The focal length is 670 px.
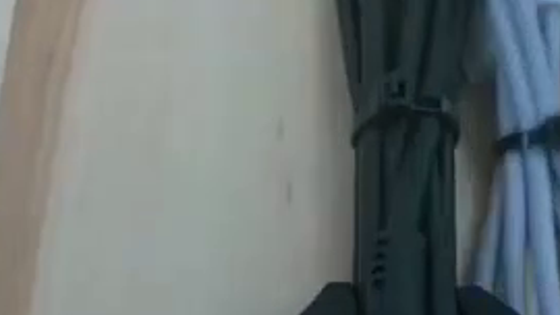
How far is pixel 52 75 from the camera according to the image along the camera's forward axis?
5.35 inches

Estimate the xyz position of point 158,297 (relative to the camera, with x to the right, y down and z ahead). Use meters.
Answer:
(-0.020, 0.024, 0.116)

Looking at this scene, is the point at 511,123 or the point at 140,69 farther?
the point at 140,69

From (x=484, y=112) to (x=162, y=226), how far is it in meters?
0.07

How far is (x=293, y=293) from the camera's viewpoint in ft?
0.38

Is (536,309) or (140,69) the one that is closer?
(536,309)

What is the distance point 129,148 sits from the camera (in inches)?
5.08

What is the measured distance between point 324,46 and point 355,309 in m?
0.06

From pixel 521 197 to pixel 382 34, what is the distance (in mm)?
37

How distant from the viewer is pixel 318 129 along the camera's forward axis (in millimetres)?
131

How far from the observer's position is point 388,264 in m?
0.10

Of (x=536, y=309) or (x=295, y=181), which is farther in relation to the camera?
(x=295, y=181)

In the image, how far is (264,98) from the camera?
13.4 cm

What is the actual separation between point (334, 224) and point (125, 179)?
3.9 cm

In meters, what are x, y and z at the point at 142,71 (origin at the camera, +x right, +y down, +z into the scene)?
(-0.027, -0.017, 0.137)

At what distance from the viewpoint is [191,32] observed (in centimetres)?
14.1

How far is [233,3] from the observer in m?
0.14

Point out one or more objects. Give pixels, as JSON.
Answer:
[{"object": "grey-white cable", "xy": [556, 212]}]
